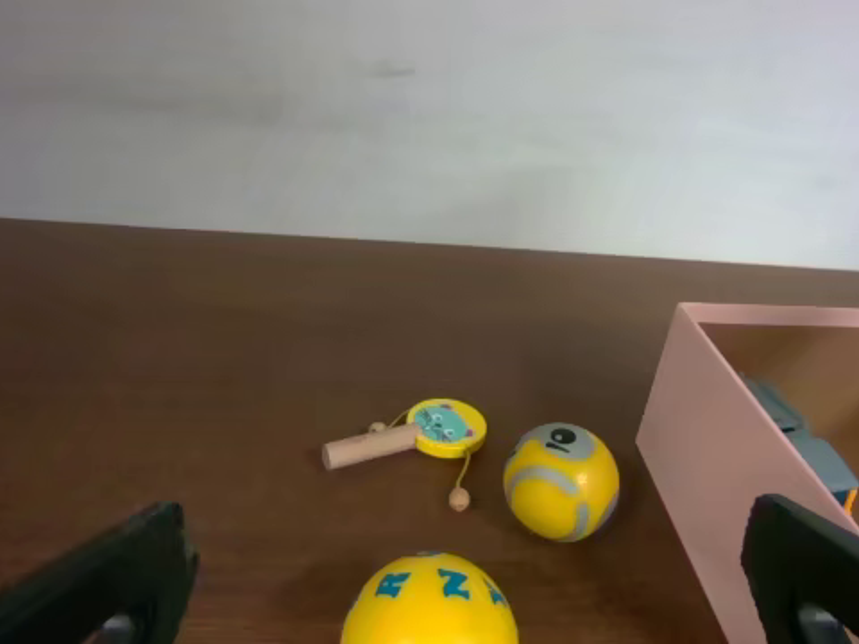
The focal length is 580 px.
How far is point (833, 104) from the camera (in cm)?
56.9
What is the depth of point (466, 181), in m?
0.587
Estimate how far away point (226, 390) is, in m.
0.381
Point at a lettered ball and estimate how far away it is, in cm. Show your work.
Position in the image: (562, 474)
Opposite edges: (520, 440), (603, 523)
Size in the image = sqrt((603 - 520)**2 + (523 - 440)**2) = 117 px
Actual size ~ 5.6 cm
Distance = focal length * actual size / size in the image = 580 * 5.6 / 117 = 27.8 cm
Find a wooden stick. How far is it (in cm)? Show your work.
Position in the image: (351, 449)
Opposite edges: (322, 458), (417, 434)
Size in the image = sqrt((417 - 322)**2 + (458 - 434)**2) = 98 px
Actual size ~ 5.6 cm
Distance = focal length * actual size / size in the image = 580 * 5.6 / 98 = 33.1 cm
